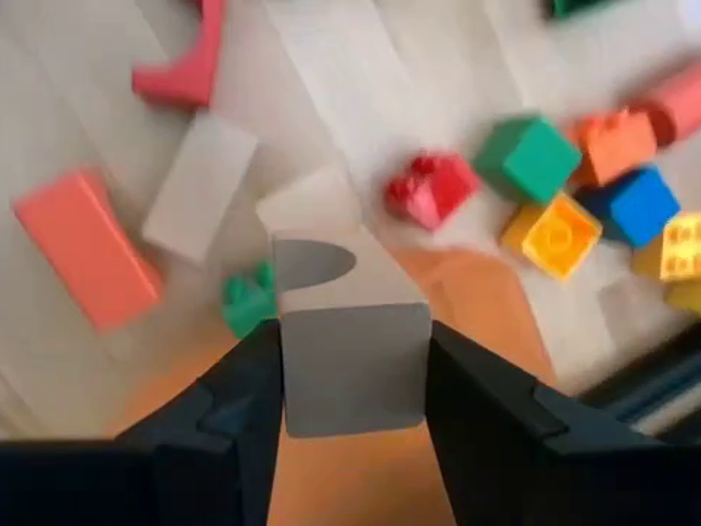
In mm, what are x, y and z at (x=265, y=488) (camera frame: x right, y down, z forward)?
(-14, 36, 75)

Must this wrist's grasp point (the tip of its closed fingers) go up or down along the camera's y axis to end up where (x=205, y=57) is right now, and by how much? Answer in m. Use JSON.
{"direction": "up", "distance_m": 0.098}

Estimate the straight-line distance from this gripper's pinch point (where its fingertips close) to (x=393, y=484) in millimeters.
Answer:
197

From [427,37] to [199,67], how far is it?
0.358 ft

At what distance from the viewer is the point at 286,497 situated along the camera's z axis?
259 mm

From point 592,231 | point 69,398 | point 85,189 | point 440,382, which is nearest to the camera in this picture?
point 440,382

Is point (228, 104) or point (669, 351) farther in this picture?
point (669, 351)

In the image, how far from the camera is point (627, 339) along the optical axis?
0.289 meters

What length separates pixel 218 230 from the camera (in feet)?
0.680

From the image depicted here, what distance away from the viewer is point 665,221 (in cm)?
24.2

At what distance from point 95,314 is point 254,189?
0.089 m

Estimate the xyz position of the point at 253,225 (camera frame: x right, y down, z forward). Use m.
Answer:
(-0.047, -0.018, 0.224)

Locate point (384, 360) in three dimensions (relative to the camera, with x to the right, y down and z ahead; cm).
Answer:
(0.6, 1.9, 9.3)

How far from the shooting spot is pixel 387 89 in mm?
226

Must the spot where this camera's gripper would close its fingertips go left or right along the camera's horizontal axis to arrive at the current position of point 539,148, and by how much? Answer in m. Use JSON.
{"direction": "right", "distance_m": 0.082}

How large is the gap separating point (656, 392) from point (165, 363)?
27.1cm

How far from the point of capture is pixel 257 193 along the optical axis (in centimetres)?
22.1

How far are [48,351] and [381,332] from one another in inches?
7.64

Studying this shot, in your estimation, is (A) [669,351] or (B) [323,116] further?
(A) [669,351]

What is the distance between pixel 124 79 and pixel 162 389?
0.146 m

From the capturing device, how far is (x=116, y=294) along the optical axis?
18.8cm

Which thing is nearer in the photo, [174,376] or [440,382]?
[440,382]

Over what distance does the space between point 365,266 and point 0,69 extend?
186mm

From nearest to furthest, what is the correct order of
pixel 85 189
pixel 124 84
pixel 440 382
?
pixel 440 382 → pixel 85 189 → pixel 124 84

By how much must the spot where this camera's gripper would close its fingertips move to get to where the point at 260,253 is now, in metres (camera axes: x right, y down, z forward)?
(-0.046, -0.023, 0.118)

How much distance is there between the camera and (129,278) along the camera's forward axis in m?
0.188

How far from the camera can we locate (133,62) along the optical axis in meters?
0.197
